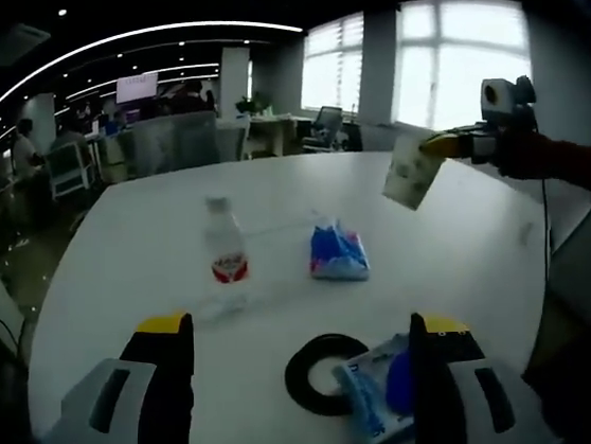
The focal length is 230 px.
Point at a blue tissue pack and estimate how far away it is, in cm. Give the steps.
Pixel: (337, 251)
Edges: (311, 251), (363, 251)
Apparent size = 363 - 311 = 52 px
Actual size ≈ 9.8 cm
Depth = focal length * actual size / apparent size = 230 * 9.8 / 52 = 43.3 cm
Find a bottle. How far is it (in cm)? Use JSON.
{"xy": [224, 233], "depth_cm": 25.7}
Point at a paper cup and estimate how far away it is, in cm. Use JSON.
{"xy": [412, 172], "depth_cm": 25.2}
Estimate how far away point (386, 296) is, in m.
0.334
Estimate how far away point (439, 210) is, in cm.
58.2
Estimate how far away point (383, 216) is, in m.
0.550
